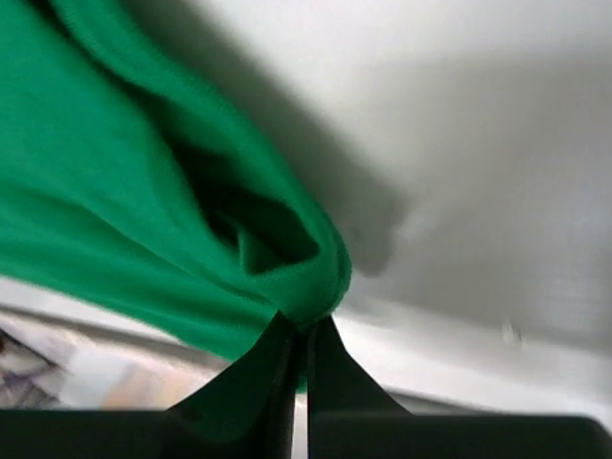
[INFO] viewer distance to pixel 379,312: 0.163 meters
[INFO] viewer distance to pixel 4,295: 0.403 meters
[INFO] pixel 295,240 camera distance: 0.123 meters
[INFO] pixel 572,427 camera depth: 0.032 meters
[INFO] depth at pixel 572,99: 0.079 meters
